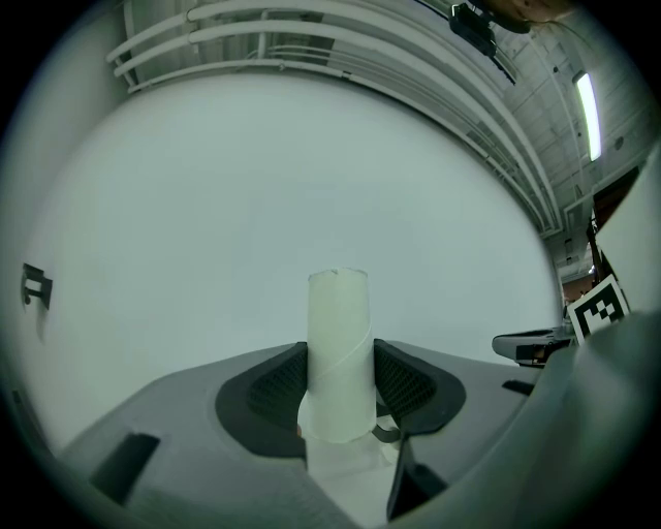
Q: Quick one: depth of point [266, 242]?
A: 0.254 m.
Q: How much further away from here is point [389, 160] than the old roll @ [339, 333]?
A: 0.335 m.
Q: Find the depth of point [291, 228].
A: 0.272 m.
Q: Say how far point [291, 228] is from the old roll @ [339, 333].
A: 0.228 m.
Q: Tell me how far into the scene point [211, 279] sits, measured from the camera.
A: 0.214 m.
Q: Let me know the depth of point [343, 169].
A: 0.351 m.
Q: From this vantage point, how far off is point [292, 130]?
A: 0.371 m.
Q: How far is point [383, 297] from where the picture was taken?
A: 0.274 m.
